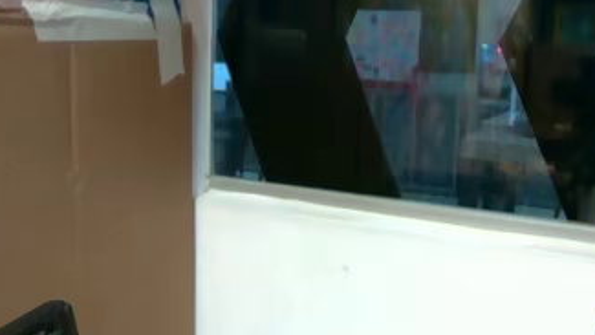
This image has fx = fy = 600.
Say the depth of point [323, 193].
84.0 cm
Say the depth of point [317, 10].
80.7 cm
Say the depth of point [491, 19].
70.7 cm
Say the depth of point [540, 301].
70.2 cm
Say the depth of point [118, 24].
70.4 cm
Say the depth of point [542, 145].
70.6 cm
